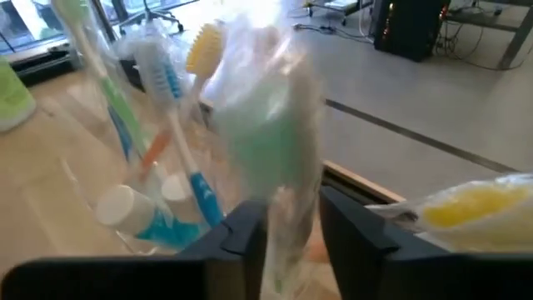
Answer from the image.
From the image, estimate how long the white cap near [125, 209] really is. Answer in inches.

1.2

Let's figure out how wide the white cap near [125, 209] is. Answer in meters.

0.021

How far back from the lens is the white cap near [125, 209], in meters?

0.136

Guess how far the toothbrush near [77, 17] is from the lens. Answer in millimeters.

163

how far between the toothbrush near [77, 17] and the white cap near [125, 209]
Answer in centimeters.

12.3

